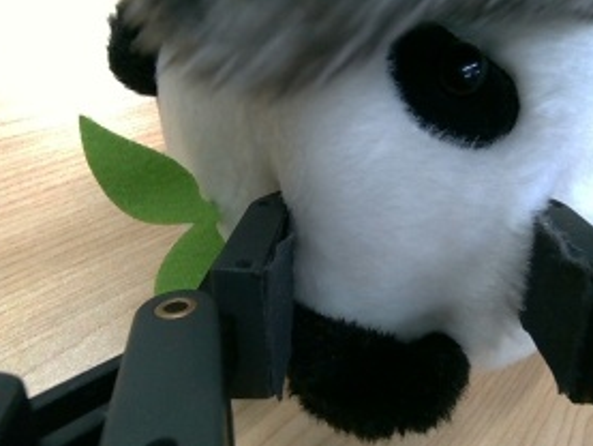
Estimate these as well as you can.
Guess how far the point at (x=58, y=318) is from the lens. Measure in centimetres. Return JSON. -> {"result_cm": 14.3}
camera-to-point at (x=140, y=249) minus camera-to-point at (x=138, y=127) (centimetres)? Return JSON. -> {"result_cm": -2.9}
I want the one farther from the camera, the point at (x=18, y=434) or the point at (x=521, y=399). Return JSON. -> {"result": "point at (x=521, y=399)"}
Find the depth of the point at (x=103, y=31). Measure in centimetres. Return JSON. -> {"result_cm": 21.5}
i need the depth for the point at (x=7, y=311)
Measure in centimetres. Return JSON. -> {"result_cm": 14.2}
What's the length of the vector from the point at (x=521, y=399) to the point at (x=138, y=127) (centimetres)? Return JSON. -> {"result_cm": 17.0}
